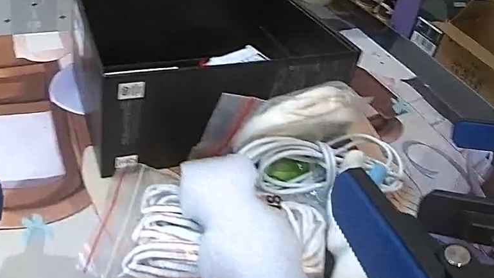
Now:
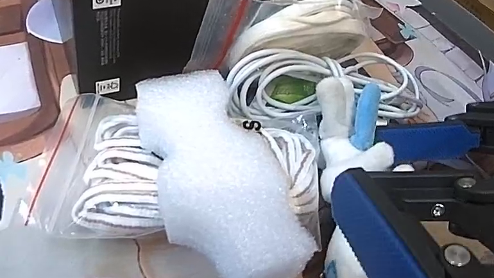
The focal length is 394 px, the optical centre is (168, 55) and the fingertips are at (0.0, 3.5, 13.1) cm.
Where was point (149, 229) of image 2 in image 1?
out of view
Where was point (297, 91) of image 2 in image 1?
[292, 169]
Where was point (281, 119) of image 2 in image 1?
[286, 194]
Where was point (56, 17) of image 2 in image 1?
[77, 88]
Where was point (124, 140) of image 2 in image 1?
[167, 207]
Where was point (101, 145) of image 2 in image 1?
[147, 209]
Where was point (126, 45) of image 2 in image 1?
[145, 129]
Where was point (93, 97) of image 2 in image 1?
[138, 169]
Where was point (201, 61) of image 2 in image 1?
[211, 144]
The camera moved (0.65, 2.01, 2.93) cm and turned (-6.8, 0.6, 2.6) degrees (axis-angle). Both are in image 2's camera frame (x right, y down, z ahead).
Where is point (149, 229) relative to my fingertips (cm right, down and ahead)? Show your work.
Same point in image 1: out of view, so can't triangulate
Estimated depth ~ 13.6 cm
Right of the camera ~ -0.7 cm
Down from the camera ~ 6.4 cm
Offset = (right, down, depth) - fingertips = (-0.7, 6.4, 13.6) - (0.0, 3.5, 13.1) = (-0.7, 2.9, 0.5) cm
Between the fingers? no
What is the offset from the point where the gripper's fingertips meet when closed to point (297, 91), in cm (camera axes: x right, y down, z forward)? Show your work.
Same point in image 1: (292, 169)
Lens distortion: too large to triangulate
Estimated depth ~ 19.1 cm
Right of the camera ~ 6.5 cm
Down from the camera ~ 1.8 cm
Offset = (right, down, depth) - fingertips = (6.5, 1.8, 19.1) - (0.0, 3.5, 13.1) = (6.5, -1.7, 6.0) cm
Between the fingers? no
